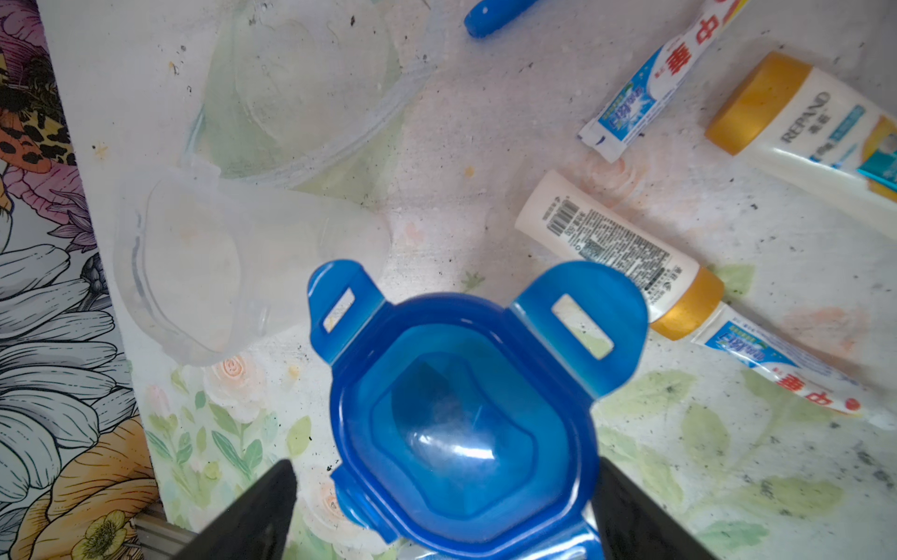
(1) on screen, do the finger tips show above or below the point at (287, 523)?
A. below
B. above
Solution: B
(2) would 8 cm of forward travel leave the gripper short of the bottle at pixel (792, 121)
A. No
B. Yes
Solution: B
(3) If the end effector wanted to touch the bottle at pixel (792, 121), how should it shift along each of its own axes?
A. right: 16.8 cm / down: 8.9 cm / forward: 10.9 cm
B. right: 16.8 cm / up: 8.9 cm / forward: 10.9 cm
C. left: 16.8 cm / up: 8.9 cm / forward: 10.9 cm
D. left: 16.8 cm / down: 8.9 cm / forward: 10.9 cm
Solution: B
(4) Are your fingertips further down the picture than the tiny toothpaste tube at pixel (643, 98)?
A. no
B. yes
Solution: B
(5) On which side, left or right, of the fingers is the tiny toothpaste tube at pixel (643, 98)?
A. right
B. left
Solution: A
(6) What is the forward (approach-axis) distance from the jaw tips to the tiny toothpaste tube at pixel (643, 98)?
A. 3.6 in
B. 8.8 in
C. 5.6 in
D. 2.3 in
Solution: C
